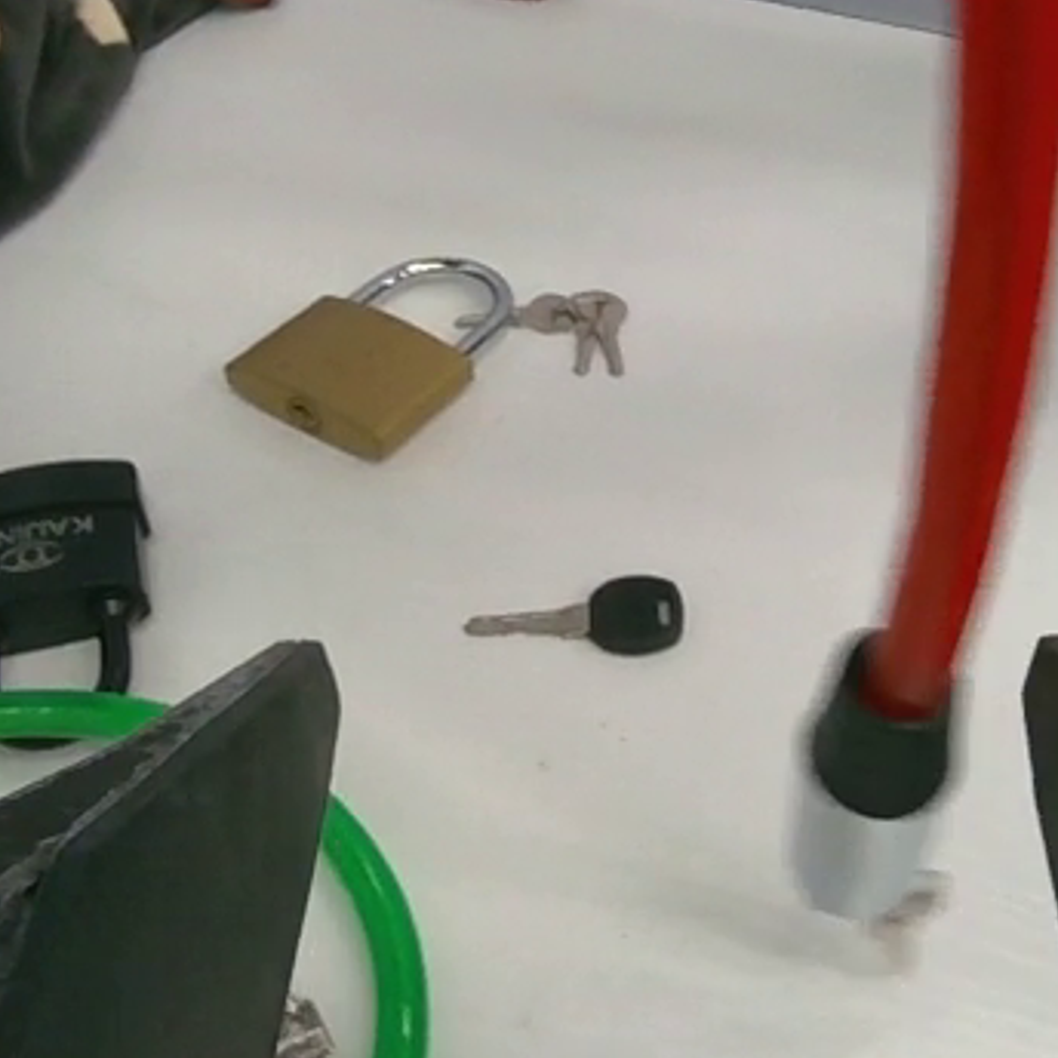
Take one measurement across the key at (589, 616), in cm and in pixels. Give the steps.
Real size ≈ 6.0 cm
Endpoints: (481, 616), (684, 616)
Size in the image = 684 - 481 = 203 px
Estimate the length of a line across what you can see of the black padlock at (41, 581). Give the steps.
Real size ≈ 5.3 cm
Endpoints: (41, 465), (41, 647)
Size in the image = 647 - 465 = 182 px
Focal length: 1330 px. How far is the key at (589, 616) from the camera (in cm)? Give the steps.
Depth = focal length · real size / size in the image = 1330 · 6.0 / 203 = 39.3 cm
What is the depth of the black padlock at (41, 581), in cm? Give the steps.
Depth = focal length · real size / size in the image = 1330 · 5.3 / 182 = 38.7 cm
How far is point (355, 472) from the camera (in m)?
0.432
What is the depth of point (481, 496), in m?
0.428
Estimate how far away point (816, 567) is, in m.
0.415
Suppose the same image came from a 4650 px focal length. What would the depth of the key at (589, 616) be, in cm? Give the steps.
Depth = focal length · real size / size in the image = 4650 · 6.0 / 203 = 137.4 cm
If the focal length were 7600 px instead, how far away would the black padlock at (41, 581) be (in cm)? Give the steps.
Depth = focal length · real size / size in the image = 7600 · 5.3 / 182 = 221.3 cm
